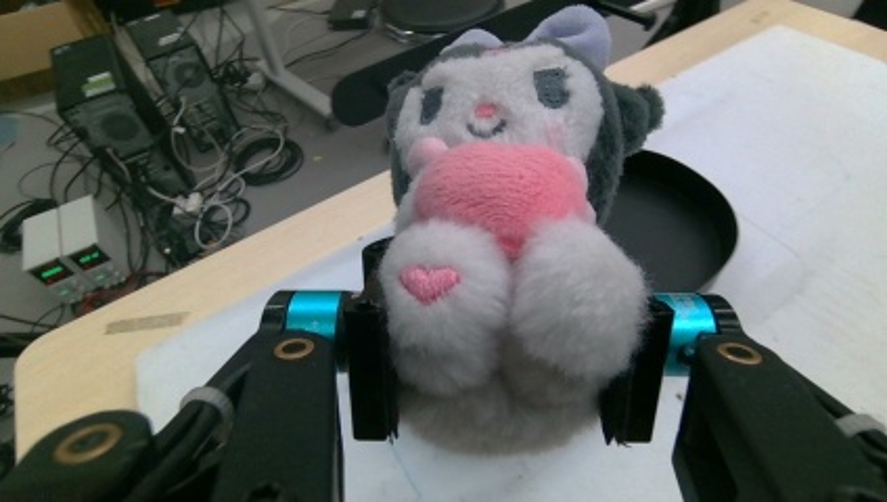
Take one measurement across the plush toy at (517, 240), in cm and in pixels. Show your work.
Real span ≈ 7.7 cm
Edges: (507, 450), (528, 39)
Span in the image = √((528 - 507)² + (450 - 39)²) = 412 px
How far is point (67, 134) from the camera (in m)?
1.667
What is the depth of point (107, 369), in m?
0.356
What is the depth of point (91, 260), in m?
1.127
